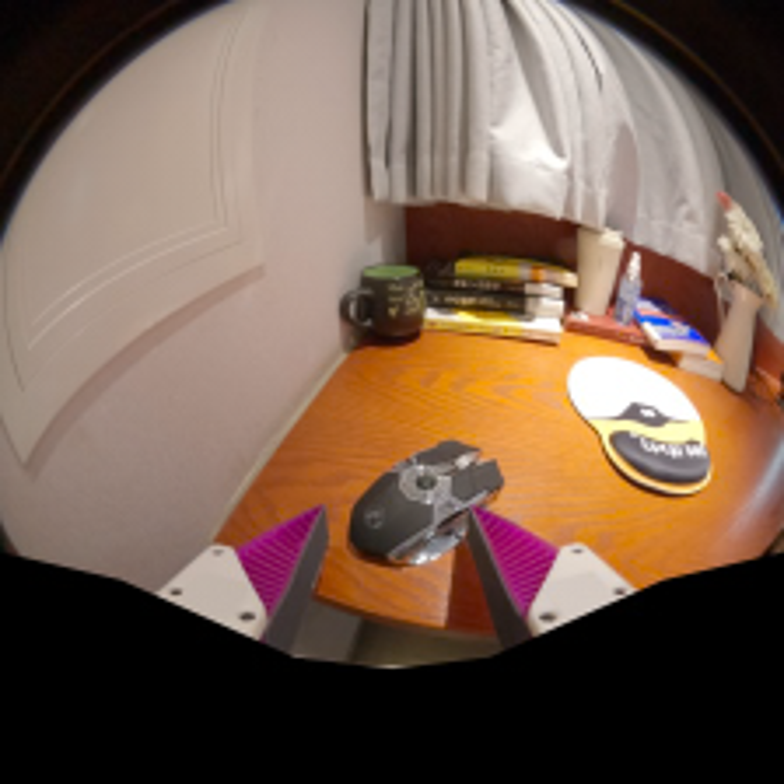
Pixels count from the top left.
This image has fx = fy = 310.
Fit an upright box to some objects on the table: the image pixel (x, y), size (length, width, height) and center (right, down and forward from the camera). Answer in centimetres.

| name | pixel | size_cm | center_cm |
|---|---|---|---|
| black computer mouse | [418, 509] | [11.5, 6.2, 3.4] | [2.5, 8.0, 20.6] |

